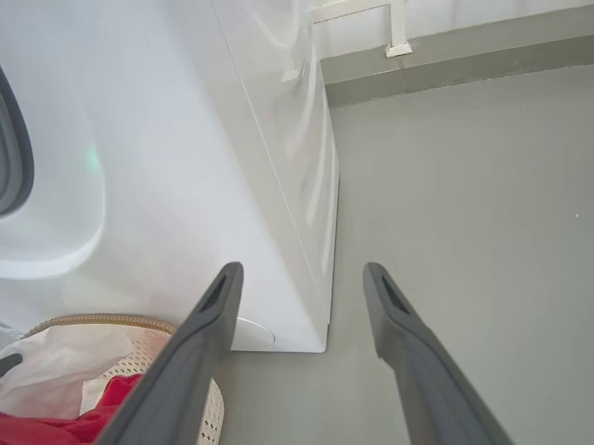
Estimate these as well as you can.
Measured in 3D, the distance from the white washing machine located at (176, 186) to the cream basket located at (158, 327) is 21 centimeters.
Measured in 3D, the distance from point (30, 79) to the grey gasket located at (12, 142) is 6 centimeters.
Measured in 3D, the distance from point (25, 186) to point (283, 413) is 36 centimeters.
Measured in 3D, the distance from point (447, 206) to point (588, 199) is 20 centimeters.
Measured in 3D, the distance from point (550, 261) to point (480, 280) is 10 centimeters.
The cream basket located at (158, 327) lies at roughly 33 centimeters from the camera.
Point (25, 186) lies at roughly 25 centimeters from the camera.
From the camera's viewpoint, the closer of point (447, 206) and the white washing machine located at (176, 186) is the white washing machine located at (176, 186).
